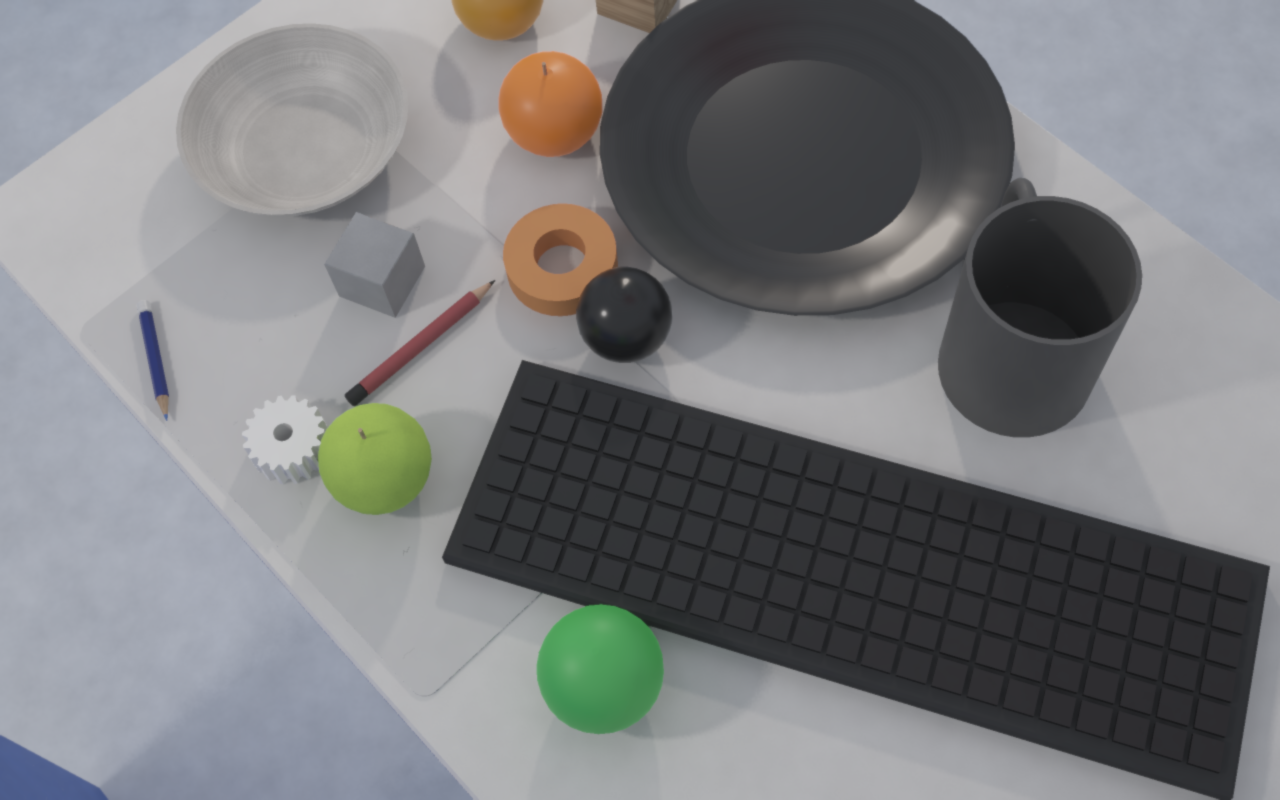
<question>Which would the camera see as farther away: the ball at (624, 314) or point (1083, 147)?
[A] the ball at (624, 314)
[B] point (1083, 147)</question>
<answer>B</answer>
<question>Give the depth of the pencil at (153, 355) relative to the camera.
[A] 298 mm
[B] 625 mm
[C] 432 mm
[D] 904 mm</question>
<answer>D</answer>
<question>From the camera's point of view, is point (1033, 491) or point (241, 2) farther away?
[A] point (1033, 491)
[B] point (241, 2)</question>
<answer>B</answer>
<question>What's the distance from my viewpoint to the pen at (416, 345)?
[A] 493 mm
[B] 897 mm</question>
<answer>B</answer>
<question>Give me the direct distance from the pen at (416, 345) to the ball at (624, 314).
[A] 545 mm
[B] 272 mm
[C] 136 mm
[D] 68 mm</question>
<answer>C</answer>
